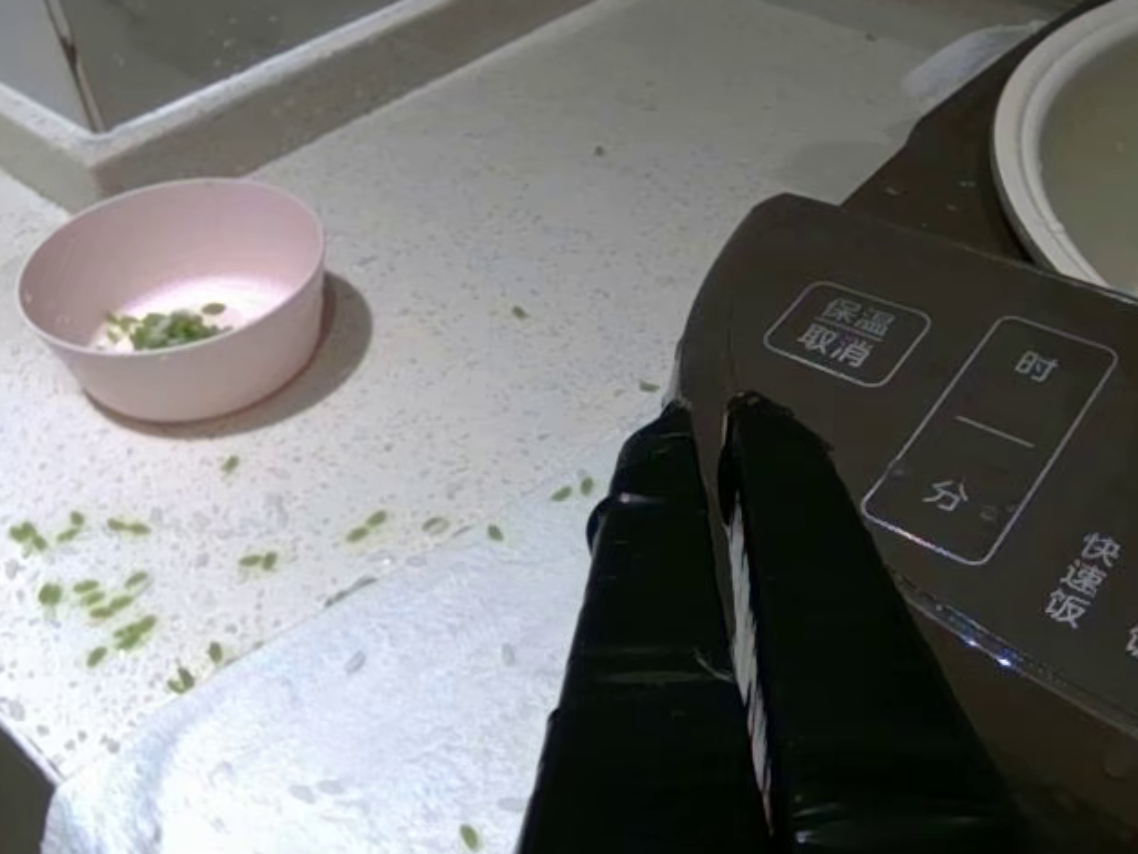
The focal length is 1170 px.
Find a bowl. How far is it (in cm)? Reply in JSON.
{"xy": [189, 246], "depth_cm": 50.6}
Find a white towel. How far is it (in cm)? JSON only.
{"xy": [262, 849], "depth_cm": 32.6}
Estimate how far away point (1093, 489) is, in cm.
16.0
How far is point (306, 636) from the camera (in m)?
0.378
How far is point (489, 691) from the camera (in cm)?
36.1
